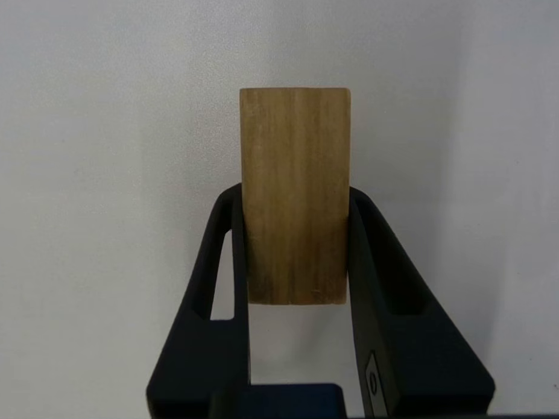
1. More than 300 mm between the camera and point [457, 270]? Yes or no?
No.
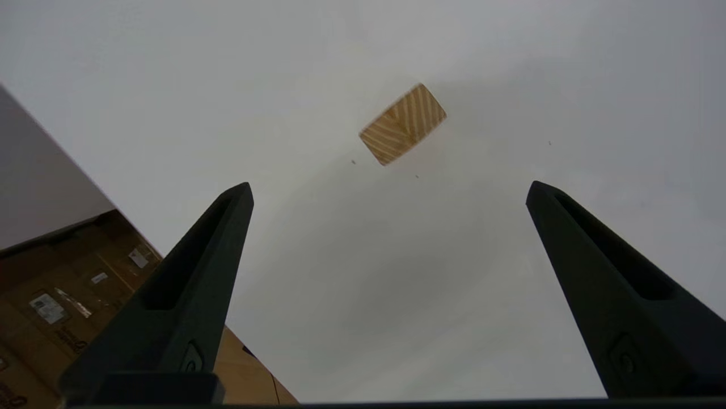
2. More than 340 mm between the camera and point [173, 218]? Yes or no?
No.
